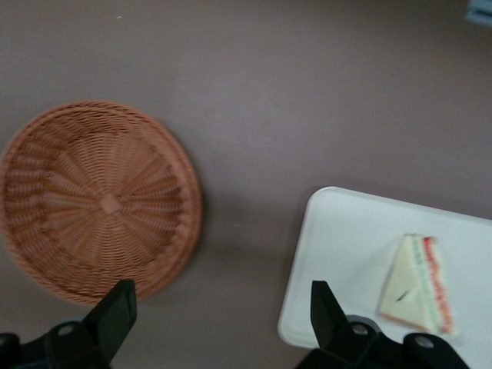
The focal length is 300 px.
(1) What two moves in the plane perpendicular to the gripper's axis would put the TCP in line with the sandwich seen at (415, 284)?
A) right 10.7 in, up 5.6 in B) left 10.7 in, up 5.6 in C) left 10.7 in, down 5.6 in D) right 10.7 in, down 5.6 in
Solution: D
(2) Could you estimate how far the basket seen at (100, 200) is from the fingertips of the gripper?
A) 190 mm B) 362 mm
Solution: B
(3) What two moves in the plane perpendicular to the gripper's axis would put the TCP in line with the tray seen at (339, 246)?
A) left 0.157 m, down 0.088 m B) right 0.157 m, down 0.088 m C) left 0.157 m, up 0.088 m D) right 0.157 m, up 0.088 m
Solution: B
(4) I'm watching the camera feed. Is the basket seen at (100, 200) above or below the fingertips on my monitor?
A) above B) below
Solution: A
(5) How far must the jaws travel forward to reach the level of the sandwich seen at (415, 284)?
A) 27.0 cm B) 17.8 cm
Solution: A
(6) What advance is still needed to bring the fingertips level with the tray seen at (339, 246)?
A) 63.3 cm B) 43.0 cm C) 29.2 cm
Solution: C
